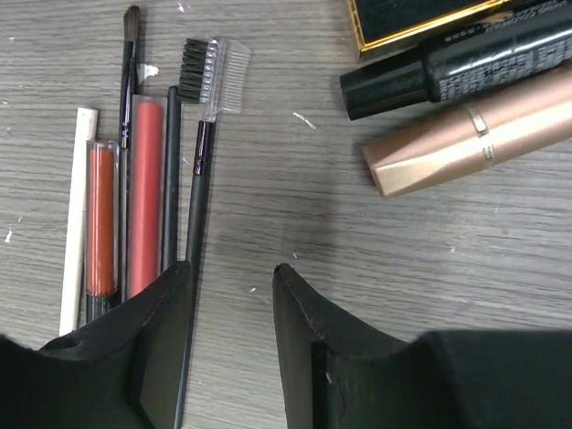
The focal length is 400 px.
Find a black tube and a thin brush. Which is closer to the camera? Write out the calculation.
Black tube: pixel (485, 59), depth ~ 10.8 cm
Thin brush: pixel (129, 55), depth ~ 15.1 cm
Depths: 10.8 < 15.1
Closer: black tube
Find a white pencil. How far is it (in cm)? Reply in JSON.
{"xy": [77, 210], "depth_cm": 17.2}
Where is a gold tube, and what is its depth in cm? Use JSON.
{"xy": [494, 128], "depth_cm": 11.1}
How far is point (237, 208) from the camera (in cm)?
15.8
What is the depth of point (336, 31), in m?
0.13
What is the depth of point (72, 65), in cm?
16.1
